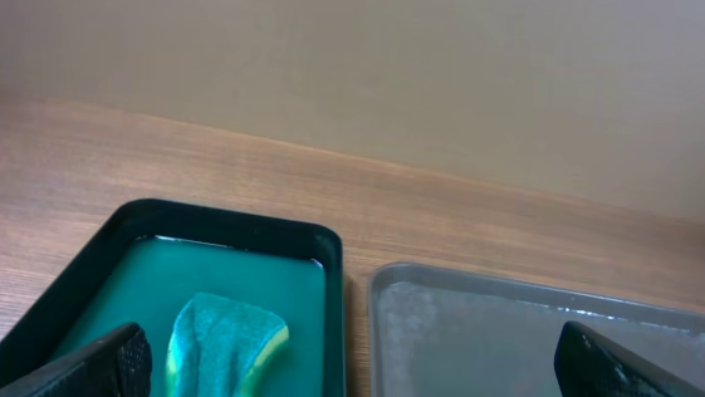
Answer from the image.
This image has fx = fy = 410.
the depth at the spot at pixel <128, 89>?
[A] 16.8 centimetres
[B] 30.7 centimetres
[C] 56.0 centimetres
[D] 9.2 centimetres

[C] 56.0 centimetres

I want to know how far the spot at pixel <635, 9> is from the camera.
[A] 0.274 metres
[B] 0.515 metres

[B] 0.515 metres

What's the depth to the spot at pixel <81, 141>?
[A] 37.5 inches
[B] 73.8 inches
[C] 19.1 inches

[C] 19.1 inches

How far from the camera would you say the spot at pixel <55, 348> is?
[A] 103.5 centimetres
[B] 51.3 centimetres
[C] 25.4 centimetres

[C] 25.4 centimetres

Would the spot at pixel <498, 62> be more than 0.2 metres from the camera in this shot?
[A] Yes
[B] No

[A] Yes

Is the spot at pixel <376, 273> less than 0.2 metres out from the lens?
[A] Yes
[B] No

[B] No

